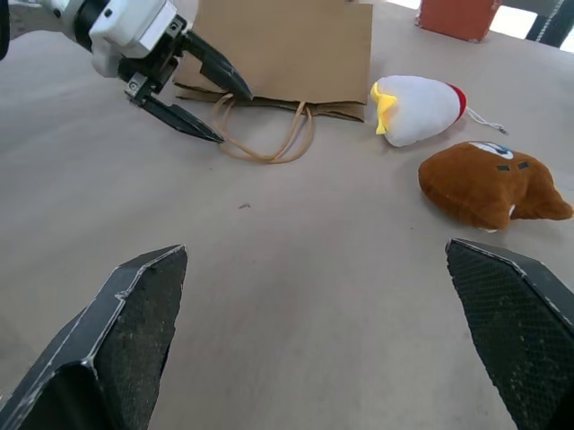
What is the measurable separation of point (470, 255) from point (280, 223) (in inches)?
6.75

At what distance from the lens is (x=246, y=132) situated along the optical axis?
330mm

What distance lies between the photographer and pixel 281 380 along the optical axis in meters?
0.18

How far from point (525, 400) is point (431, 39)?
0.57 m

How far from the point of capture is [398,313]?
0.691 ft

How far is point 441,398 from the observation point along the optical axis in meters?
0.18

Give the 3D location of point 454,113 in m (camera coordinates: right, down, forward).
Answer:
(0.165, -0.098, 0.338)

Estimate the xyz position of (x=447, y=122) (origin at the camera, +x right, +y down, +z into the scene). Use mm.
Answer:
(160, -90, 339)

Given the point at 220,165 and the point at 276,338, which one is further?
the point at 220,165

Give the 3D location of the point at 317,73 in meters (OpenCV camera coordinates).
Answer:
(0.037, -0.148, 0.367)

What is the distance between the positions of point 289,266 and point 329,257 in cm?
2.8

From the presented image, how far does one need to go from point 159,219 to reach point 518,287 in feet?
0.74

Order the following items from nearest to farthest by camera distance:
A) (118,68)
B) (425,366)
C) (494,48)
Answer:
(425,366)
(118,68)
(494,48)

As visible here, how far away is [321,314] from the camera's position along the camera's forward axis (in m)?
0.21

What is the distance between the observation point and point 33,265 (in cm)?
22.0

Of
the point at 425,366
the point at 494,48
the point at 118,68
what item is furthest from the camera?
the point at 494,48

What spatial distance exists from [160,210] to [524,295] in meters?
0.23

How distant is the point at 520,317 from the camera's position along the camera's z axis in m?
0.07

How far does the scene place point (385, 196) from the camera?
0.28 metres

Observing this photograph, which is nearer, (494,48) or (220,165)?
(220,165)

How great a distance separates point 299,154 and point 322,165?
24 mm

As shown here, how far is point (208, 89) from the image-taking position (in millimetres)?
354

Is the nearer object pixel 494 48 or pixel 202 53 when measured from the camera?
pixel 202 53
